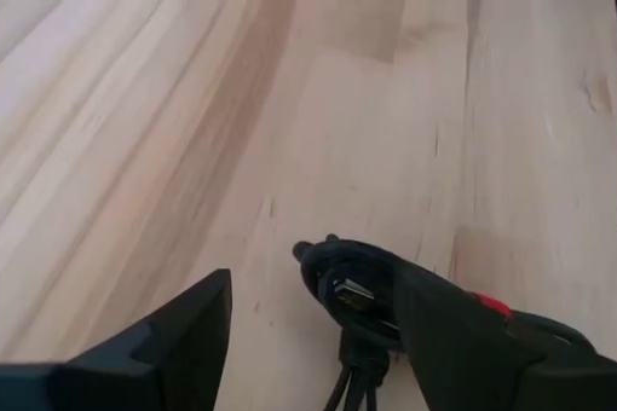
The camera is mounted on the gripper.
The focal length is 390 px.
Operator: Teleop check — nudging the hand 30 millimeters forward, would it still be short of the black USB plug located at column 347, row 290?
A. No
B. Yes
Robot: A
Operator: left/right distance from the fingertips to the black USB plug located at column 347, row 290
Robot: 1.2 centimeters right
